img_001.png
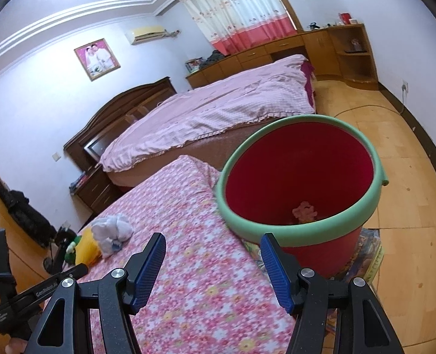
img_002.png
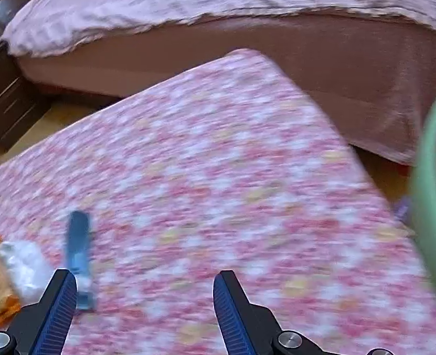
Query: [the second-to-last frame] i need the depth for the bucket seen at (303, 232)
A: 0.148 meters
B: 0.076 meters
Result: A: 0.148 meters
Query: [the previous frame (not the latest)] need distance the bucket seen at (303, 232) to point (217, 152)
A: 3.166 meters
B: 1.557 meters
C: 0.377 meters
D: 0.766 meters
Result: D: 0.766 meters
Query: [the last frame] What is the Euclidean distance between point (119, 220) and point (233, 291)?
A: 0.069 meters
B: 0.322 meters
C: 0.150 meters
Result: C: 0.150 meters
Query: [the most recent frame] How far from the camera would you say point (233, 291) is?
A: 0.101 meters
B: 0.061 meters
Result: A: 0.101 meters
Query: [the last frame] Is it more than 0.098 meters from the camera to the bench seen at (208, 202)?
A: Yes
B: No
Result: A: Yes
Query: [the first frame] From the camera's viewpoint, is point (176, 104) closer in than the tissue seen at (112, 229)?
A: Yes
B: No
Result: B: No
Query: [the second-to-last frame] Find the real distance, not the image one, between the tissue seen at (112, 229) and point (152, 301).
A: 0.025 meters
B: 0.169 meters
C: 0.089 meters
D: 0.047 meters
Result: B: 0.169 meters
